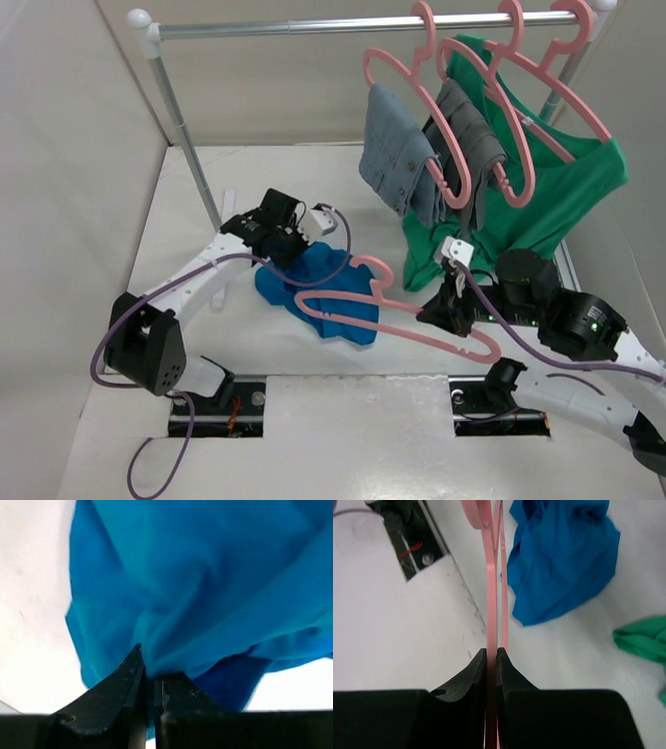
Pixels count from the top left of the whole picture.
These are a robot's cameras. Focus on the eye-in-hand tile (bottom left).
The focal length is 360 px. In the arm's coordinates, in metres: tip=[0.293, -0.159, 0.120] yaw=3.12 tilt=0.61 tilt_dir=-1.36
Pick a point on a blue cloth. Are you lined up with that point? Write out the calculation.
Blue cloth: pixel (235, 546)
Where the gripper would land if it went straight down: (181, 594)
Gap right in the picture: about 0.035 m
Gap up in the picture: about 0.037 m
Picture right, in the arm's axes = (cos(yaw), sin(yaw)) = (cos(3.12), sin(3.12)) = (-1.000, 0.022)
Picture up, in the arm's axes = (-sin(yaw), cos(yaw)) = (-0.022, -1.000)
Move = gap right * picture right + gap up * picture up = 0.035 * (-1.000, 0.022) + 0.037 * (-0.022, -1.000) = (-0.036, -0.036) m
Target = tip + move = (0.293, -0.159) + (-0.036, -0.036) = (0.257, -0.195) m
Length of the move = sqrt((-0.036)^2 + (-0.036)^2) = 0.051 m
Lined up (within 0.02 m)? 0.051 >= 0.02, so no
